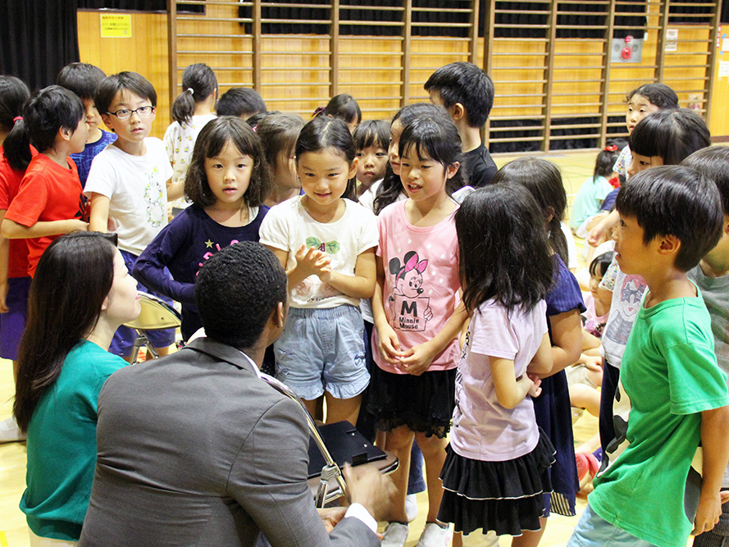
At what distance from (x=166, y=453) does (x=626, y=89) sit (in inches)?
437

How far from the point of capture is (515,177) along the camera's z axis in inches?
71.7

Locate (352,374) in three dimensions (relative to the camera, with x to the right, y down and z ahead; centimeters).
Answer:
(-3, 28, 205)

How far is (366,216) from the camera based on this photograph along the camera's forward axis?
2.06 metres

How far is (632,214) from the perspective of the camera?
1405mm

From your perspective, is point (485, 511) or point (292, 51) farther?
point (292, 51)

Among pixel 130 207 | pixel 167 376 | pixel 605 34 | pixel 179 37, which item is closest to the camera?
pixel 167 376

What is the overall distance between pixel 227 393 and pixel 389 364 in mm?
942

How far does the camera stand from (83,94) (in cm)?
309

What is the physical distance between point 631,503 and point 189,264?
1341 mm

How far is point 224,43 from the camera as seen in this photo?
849 cm

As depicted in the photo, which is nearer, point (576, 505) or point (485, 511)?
point (485, 511)

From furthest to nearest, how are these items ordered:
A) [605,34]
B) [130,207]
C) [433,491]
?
[605,34]
[130,207]
[433,491]

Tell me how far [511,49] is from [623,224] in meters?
9.29

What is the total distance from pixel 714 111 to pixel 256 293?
12343 millimetres

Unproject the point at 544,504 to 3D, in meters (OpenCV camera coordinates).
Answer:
(0.43, 0.55, 1.73)

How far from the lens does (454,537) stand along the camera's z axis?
192 centimetres

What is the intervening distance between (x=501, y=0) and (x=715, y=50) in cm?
396

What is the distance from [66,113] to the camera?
2518 mm

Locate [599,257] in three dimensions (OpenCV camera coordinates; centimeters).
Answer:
(88, -6, 272)

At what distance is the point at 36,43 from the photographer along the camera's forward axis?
296 inches

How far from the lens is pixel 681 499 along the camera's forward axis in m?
1.37

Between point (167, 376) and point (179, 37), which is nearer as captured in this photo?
point (167, 376)
